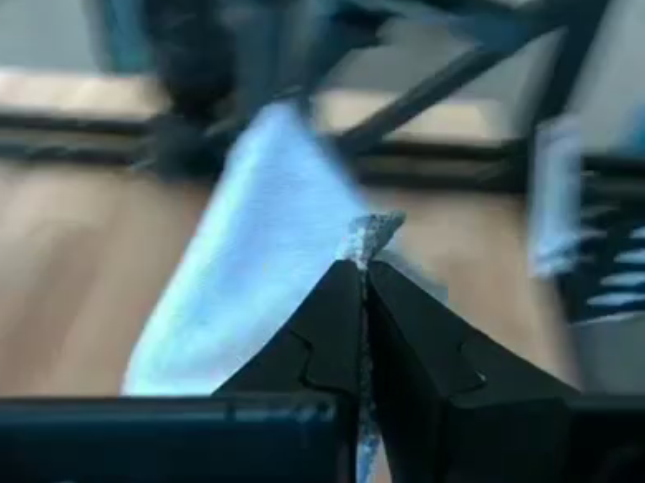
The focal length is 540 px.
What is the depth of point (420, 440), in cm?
6.8
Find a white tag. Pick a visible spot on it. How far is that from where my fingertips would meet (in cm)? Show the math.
Where the fingertips would meet: pixel (369, 289), depth ≈ 11.0 cm
White tag: pixel (556, 159), depth ≈ 52.7 cm
Ahead = object depth - fingertip depth = 52.7 - 11.0 = 41.7 cm
Right of the fingertips ≈ 22.4 cm
Down from the fingertips ≈ -5.4 cm
Distance = √(ahead² + right² + down²) = √(41.7² + 22.4² + (-5.4)²) = 47.6 cm
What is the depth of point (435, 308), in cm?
8.2
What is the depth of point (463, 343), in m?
0.070
